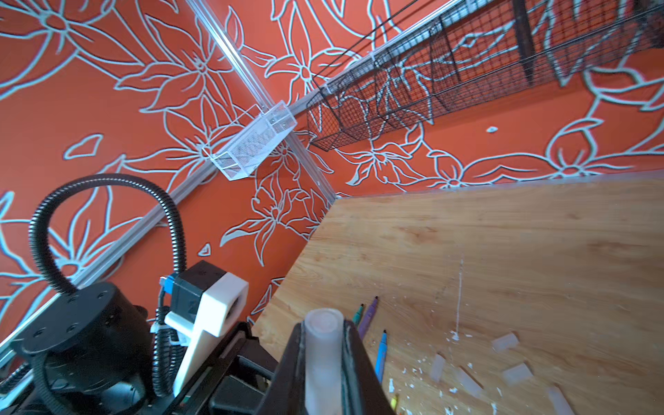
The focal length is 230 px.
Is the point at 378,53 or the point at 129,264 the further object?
the point at 129,264

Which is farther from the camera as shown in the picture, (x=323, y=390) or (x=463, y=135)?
(x=463, y=135)

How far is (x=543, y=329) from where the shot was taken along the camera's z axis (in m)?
0.350

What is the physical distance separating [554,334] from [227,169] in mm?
785

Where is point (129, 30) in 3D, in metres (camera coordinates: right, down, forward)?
(-0.516, -0.423, 0.615)

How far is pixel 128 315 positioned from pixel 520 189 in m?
0.716

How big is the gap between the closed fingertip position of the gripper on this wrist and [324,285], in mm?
620

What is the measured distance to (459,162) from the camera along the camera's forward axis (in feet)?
2.051

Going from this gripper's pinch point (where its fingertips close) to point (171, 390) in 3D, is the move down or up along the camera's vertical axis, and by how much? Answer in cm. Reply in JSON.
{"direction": "down", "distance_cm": 8.6}

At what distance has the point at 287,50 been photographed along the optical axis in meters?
0.670

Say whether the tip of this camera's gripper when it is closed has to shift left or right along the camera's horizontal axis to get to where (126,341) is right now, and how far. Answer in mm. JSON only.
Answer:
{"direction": "left", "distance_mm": 162}

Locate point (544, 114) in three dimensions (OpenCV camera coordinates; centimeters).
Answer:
(43.9, -16.0, 46.2)

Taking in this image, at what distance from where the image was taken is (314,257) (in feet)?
2.657

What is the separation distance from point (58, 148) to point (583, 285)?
3.409ft

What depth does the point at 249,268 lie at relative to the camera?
31.47 inches

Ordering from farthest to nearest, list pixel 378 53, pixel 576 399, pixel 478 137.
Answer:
pixel 478 137, pixel 378 53, pixel 576 399

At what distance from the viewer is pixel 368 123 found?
687 millimetres

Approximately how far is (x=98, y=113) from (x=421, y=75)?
0.777m

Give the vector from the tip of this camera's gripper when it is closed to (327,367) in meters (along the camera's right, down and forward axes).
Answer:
(0.002, 0.008, -0.008)

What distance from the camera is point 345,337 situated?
3.22 inches

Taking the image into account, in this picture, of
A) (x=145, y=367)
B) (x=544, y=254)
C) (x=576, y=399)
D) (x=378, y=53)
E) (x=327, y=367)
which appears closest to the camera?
(x=327, y=367)

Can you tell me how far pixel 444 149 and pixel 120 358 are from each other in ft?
2.305

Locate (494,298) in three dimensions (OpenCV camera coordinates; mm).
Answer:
(306, 164, 415)

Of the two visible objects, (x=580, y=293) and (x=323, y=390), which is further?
(x=580, y=293)

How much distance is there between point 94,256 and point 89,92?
367 millimetres

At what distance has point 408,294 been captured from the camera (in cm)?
51.5

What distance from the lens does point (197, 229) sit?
2.294ft
